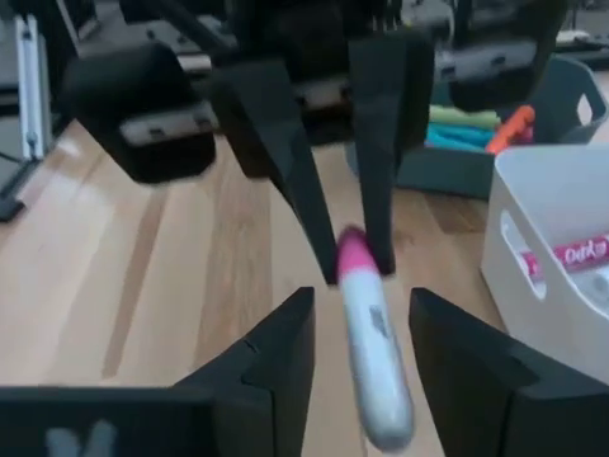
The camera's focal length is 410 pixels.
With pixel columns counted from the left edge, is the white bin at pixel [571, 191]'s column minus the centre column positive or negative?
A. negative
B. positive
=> B
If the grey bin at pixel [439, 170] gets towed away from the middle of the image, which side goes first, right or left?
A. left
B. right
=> B
